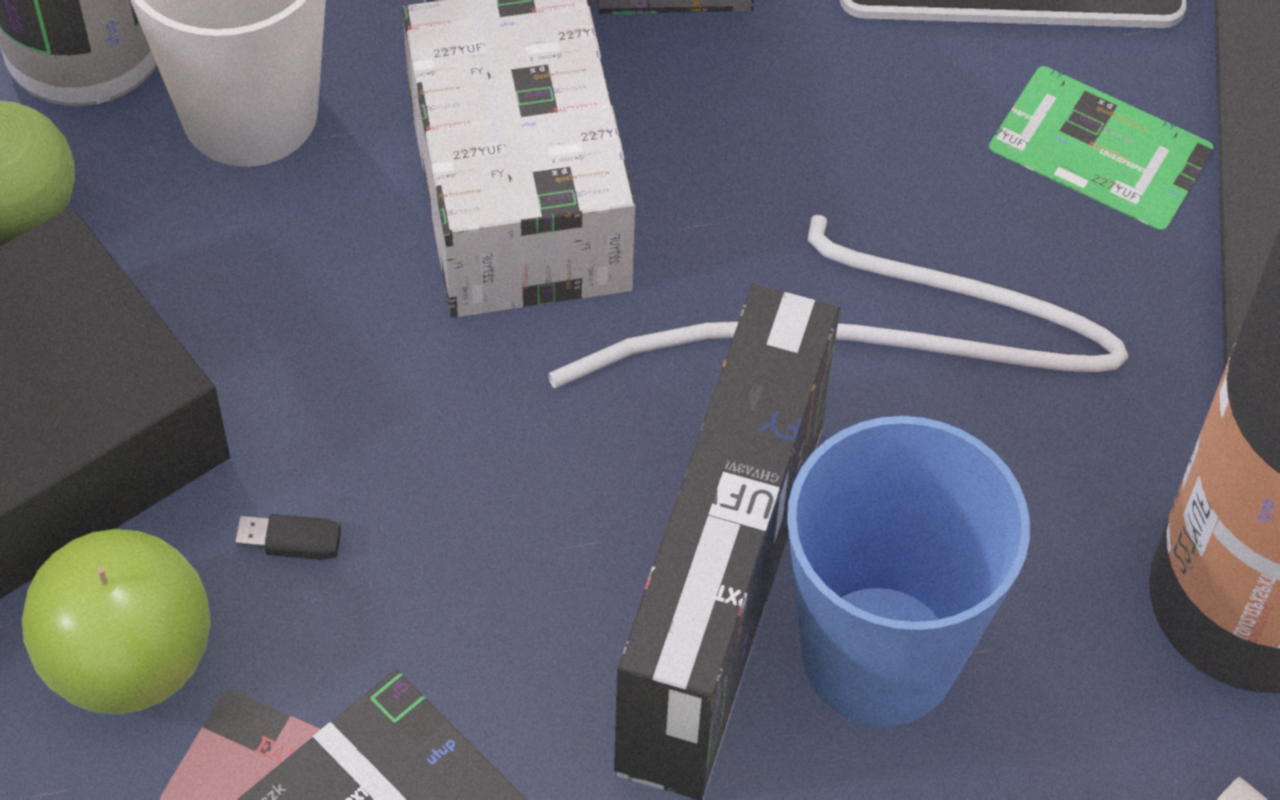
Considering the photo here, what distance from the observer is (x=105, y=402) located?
3.575 ft

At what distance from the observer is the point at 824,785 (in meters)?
1.076

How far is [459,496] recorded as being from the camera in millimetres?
1137

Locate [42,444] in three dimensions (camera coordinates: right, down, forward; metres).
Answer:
(-0.231, 0.017, 1.079)

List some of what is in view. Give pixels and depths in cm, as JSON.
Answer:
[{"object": "box", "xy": [519, 152], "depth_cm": 114.6}]

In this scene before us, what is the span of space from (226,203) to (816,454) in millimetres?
325

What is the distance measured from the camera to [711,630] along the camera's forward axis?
3.286 feet

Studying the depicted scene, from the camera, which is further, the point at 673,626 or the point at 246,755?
the point at 246,755

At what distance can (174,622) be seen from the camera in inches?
41.18

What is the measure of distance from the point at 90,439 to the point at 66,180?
5.68 inches

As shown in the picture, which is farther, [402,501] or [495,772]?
[402,501]

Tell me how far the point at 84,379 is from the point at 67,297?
0.130 ft

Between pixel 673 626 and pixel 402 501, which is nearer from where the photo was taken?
pixel 673 626

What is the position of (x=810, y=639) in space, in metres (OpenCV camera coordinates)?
(0.064, 0.090, 1.051)

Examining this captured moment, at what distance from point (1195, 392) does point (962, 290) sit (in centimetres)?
10.6

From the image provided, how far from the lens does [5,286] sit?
1.116 metres

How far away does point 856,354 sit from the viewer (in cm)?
117.6

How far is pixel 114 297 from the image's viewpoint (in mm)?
1115
